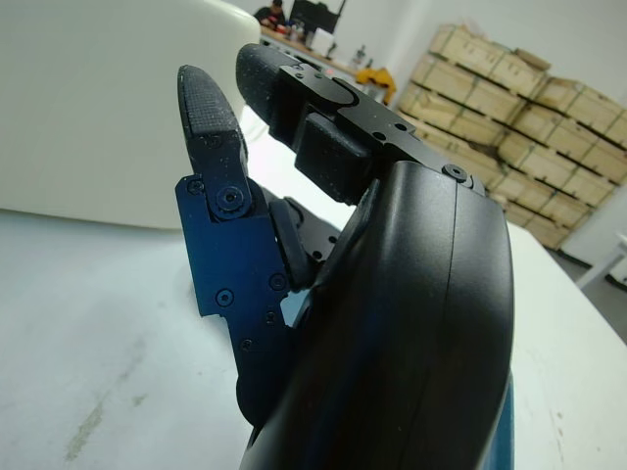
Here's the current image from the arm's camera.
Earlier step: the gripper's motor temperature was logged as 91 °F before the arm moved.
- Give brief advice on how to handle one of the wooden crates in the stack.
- Lift from the top, supporting the base.
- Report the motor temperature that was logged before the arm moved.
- The logged motor temperature was 91 °F.
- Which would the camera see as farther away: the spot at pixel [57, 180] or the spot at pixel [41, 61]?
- The spot at pixel [57, 180].
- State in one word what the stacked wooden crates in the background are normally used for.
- Storage
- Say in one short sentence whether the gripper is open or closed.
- The gripper is open.
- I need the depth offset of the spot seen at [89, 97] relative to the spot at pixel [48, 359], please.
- 0.022 m.
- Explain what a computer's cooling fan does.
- It moves air through the computer to keep its parts from overheating.
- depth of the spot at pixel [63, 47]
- 0.147 m.
